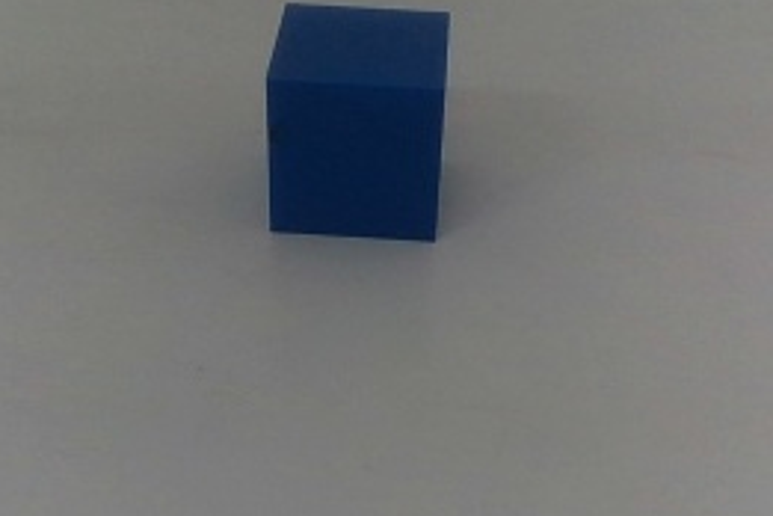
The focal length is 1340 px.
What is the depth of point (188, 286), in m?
0.397
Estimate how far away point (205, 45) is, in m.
0.524
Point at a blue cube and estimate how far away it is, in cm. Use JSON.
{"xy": [362, 120], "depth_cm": 38.4}
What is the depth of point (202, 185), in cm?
44.1
